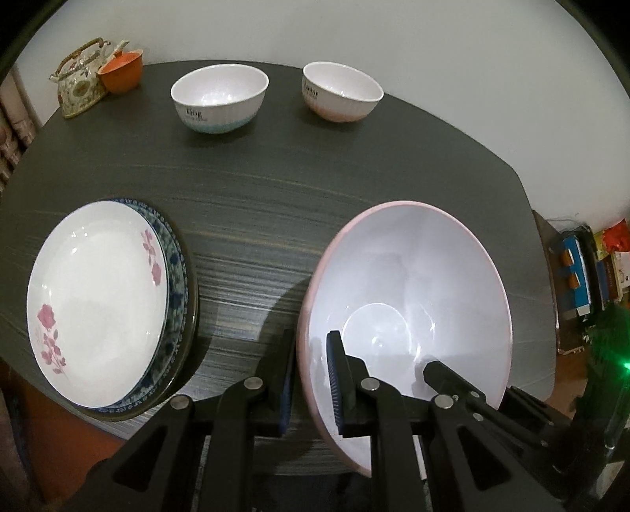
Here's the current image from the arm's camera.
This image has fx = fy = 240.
Euclidean the big pink bowl seen at column 410, row 307–point column 501, row 357 (mm):
82
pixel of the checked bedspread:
Not visible
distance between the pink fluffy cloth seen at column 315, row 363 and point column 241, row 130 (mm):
Not in frame
point column 172, row 106 camera range (mm):
242
depth order point column 169, row 114 vs point column 402, row 332 - farther:
point column 169, row 114
